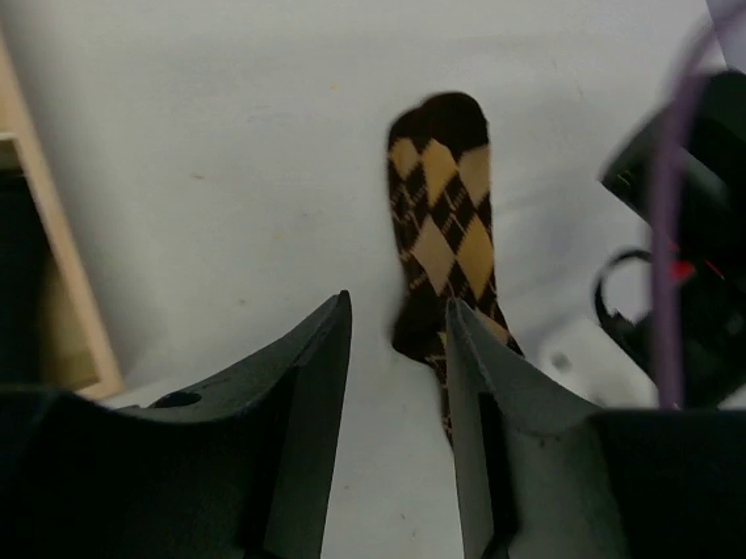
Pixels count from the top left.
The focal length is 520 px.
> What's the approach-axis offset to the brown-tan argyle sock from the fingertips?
19.7 cm
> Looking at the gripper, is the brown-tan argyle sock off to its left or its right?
Right
